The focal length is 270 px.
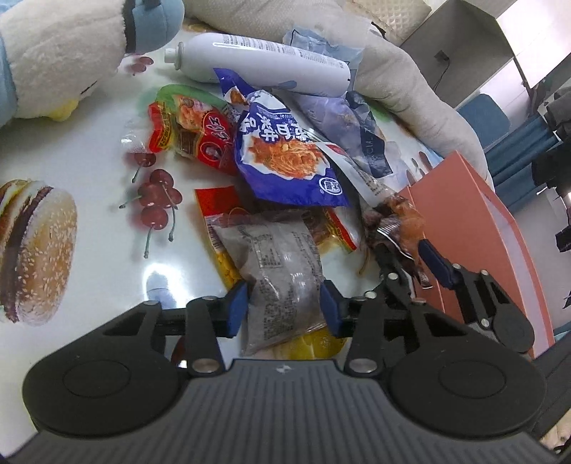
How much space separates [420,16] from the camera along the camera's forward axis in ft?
4.050

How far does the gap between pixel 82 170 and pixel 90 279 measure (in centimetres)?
7.8

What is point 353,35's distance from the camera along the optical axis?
1.223 ft

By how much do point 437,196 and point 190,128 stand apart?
0.280m

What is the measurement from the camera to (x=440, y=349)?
6.0 centimetres

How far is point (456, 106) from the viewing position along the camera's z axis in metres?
1.450

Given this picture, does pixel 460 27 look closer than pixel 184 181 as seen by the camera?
No

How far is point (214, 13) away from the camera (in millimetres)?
315

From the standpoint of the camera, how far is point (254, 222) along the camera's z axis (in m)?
0.180

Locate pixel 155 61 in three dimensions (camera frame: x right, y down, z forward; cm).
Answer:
(-14.8, -18.3, 23.6)

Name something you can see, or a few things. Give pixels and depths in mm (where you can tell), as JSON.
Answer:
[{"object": "red packet", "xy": [192, 131], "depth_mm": 190}, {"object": "white spray can", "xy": [264, 61], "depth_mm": 250}, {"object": "plush toy", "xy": [61, 54]}, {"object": "printed tablecloth", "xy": [89, 149], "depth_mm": 152}, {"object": "grey packet", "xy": [278, 271], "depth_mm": 158}, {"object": "yellow packet", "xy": [221, 250], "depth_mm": 172}]

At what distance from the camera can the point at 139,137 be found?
180 mm

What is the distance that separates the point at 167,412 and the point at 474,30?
7.656ft

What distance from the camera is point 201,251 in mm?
167

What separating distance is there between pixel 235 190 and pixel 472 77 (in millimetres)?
2000

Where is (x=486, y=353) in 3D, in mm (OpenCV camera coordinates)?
(56, 37, 53)

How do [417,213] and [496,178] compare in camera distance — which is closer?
[417,213]

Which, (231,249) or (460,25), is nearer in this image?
(231,249)
